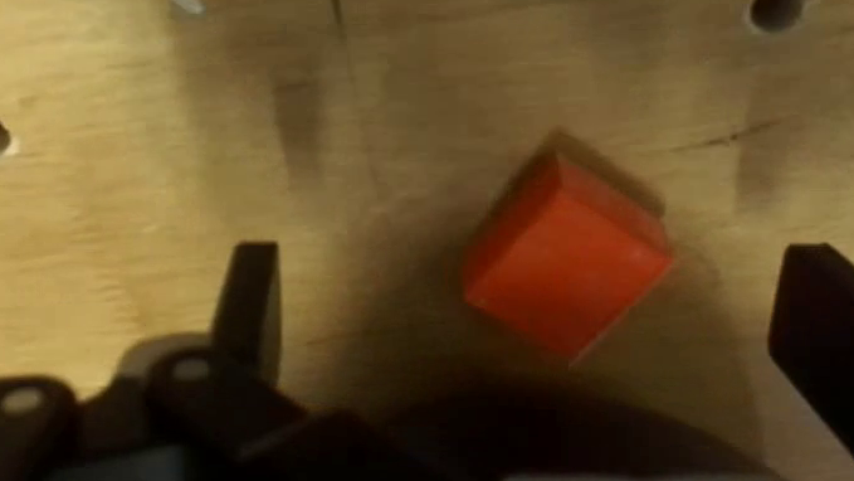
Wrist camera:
Input: teleop here, will the loose red block fit between the pads at 5 centimetres open?
Output: yes
Input: How far away does the loose red block sit from the point where this was shot?
Output: Maybe 18.1 centimetres.
